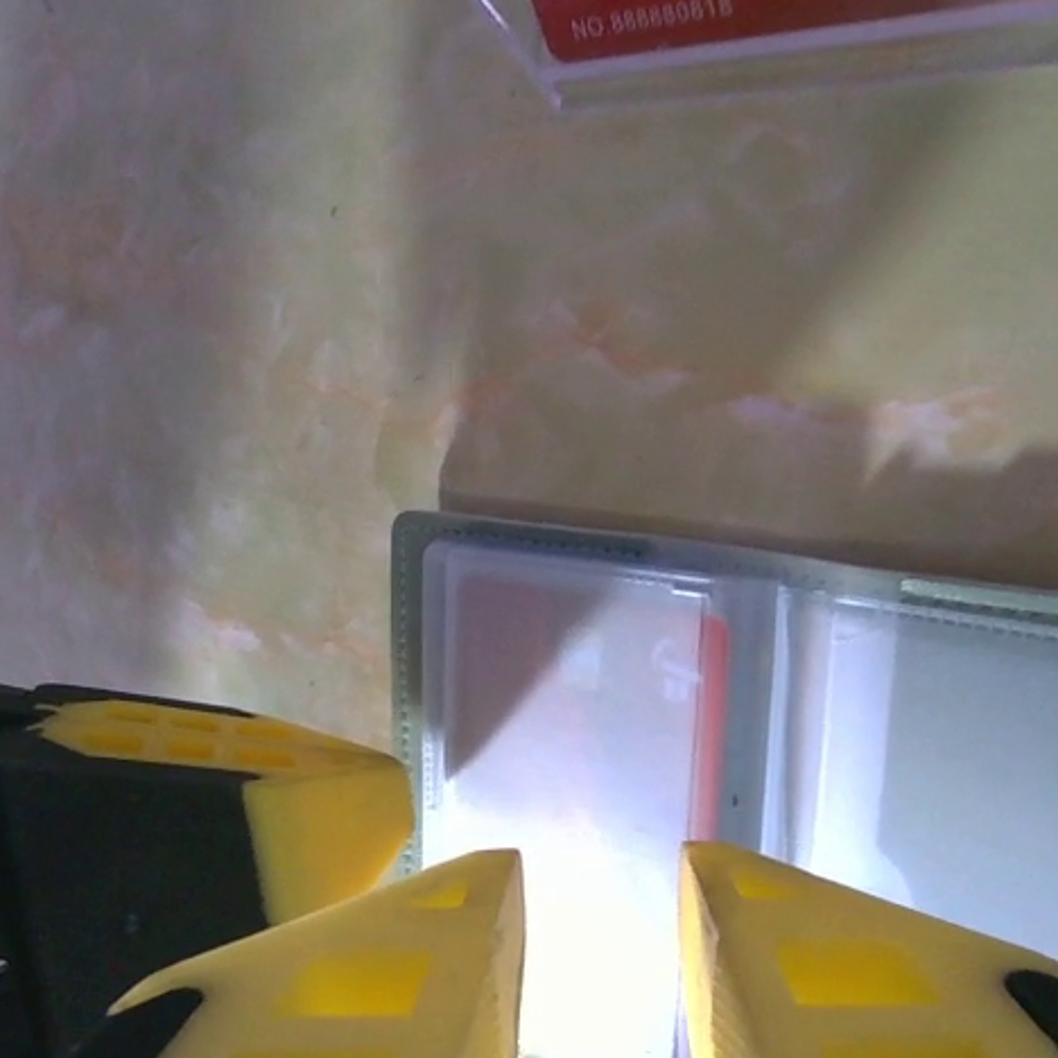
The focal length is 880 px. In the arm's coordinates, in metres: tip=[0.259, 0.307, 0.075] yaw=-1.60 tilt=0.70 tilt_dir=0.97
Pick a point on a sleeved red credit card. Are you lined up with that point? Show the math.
Sleeved red credit card: at (586, 35)
Going straight down, the gripper lands at: (792, 755)
Offset right in the picture ≈ -0.030 m
Offset up in the picture ≈ 0.113 m
Picture right, in the arm's axes = (cos(yaw), sin(yaw)) = (cos(-1.60), sin(-1.60)) = (-0.029, -1.000)
Picture up, in the arm's axes = (-sin(yaw), cos(yaw)) = (1.000, -0.029)
Move = offset right × picture right + offset up × picture up = -0.030 × (-0.029, -1.000) + 0.113 × (1.000, -0.029) = (0.114, 0.027) m
Goal = tip + move = (0.259, 0.307) + (0.114, 0.027) = (0.373, 0.334) m
Length of the move = √(0.114² + 0.027²) = 0.117 m
Lined up (within 0.02 m)? 0.117 ≥ 0.02, so no
